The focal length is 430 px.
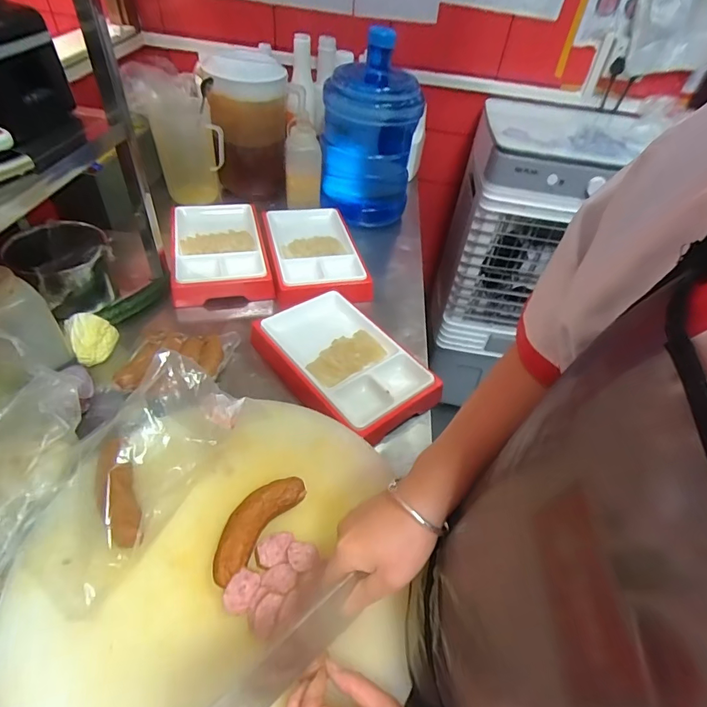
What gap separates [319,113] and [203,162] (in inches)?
11.91

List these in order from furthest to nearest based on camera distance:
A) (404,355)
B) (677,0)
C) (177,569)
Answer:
1. (677,0)
2. (404,355)
3. (177,569)

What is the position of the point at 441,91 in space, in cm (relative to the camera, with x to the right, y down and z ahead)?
(22.4, -66.1, 109.0)

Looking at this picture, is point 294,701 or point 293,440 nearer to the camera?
point 294,701

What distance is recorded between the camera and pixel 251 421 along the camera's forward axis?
566 millimetres

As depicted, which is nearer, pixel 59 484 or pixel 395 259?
pixel 59 484

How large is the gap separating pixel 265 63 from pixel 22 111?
0.490 metres

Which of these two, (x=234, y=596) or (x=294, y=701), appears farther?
(x=234, y=596)

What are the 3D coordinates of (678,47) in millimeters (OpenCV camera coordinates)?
(741, -696, 978)

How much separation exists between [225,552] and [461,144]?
48.79 inches

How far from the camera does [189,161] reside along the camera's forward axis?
3.163 ft

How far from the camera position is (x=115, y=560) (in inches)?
16.62

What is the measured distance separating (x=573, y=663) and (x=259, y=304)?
72.6 centimetres

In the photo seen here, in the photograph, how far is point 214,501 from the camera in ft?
1.651

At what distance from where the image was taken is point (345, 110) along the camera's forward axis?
86.0cm

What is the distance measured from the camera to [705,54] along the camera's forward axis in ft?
3.239

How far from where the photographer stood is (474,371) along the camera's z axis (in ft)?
4.864

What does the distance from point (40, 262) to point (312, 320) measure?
433mm

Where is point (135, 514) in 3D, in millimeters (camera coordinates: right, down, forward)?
(-224, 166, 446)

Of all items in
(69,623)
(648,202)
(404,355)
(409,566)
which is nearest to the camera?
(648,202)

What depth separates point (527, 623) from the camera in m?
0.225

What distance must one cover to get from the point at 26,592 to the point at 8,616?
0.071ft

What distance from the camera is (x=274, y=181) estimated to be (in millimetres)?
1061
